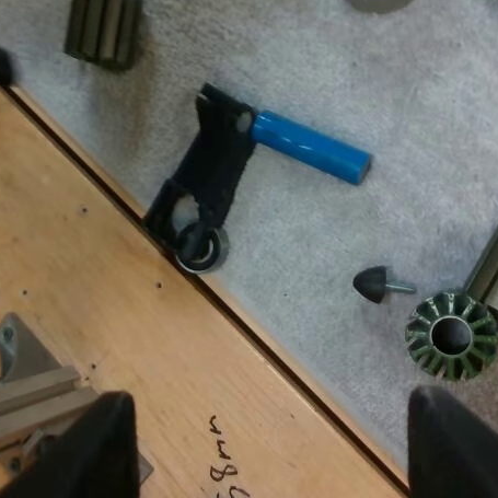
### Quick check: the blue cylinder wider than 3 cm?
No

### What is the maximum extent of the blue cylinder?
6.6 cm

### how far apart the black bracket at pixel (207, 186) and the blue cylinder at pixel (308, 146)
6.2 cm

### From where this photo was taken, how far away is the black bracket?
37.5 cm

